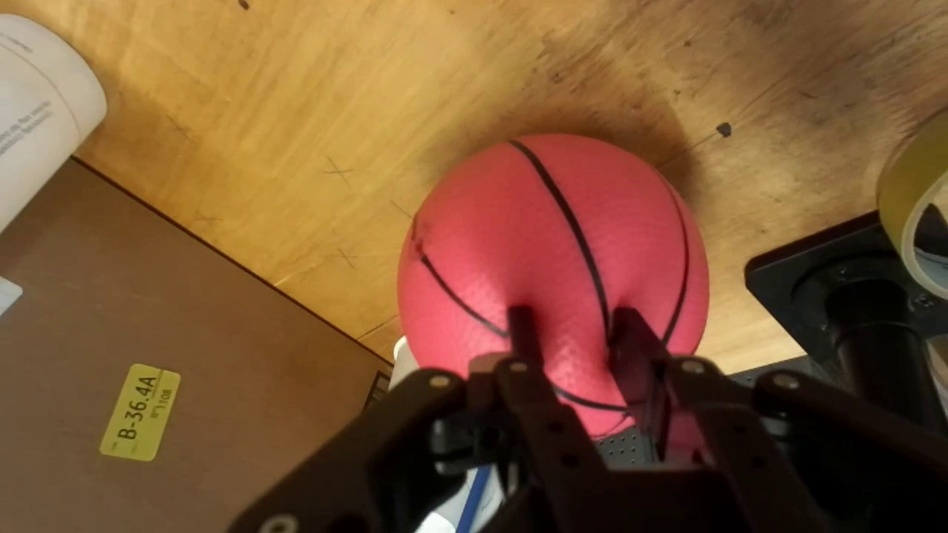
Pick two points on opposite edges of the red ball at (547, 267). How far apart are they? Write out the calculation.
True span ≈ 10.7 cm
Edge pixels: (416, 215), (702, 330)
Span in the image = √((702 - 416)² + (330 - 215)²) = 308 px
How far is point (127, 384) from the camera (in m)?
0.29
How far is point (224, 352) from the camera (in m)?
0.33
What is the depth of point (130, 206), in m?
0.32
